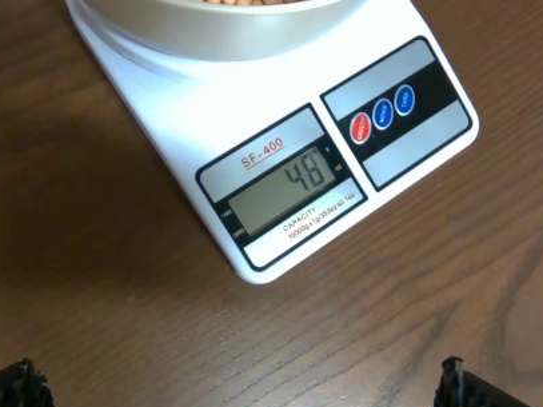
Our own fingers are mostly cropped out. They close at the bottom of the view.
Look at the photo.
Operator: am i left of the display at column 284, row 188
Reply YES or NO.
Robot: YES
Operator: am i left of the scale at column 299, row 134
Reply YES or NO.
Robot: YES
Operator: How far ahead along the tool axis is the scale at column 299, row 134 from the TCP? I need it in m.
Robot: approximately 0.138 meters
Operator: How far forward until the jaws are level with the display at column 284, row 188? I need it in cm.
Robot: approximately 12.5 centimeters
